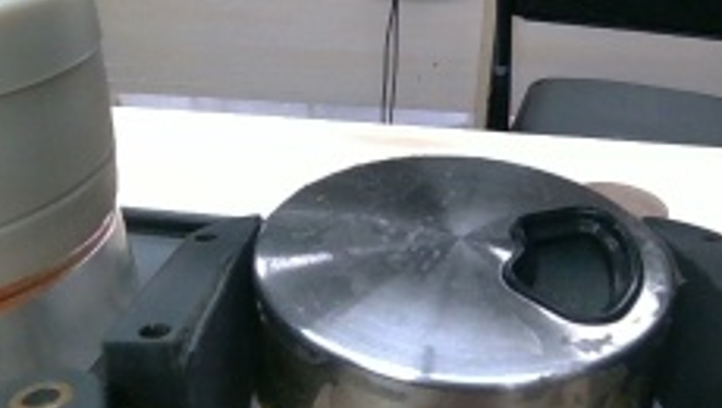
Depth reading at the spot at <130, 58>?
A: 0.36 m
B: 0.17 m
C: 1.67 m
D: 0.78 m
C: 1.67 m
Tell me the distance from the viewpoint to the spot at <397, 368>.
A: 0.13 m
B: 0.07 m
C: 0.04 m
B: 0.07 m
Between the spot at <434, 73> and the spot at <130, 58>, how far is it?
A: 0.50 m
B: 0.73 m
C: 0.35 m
B: 0.73 m
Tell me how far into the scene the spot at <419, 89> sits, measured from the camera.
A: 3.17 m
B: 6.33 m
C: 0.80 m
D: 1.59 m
D: 1.59 m
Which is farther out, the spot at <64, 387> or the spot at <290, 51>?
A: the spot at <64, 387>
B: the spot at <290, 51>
B: the spot at <290, 51>
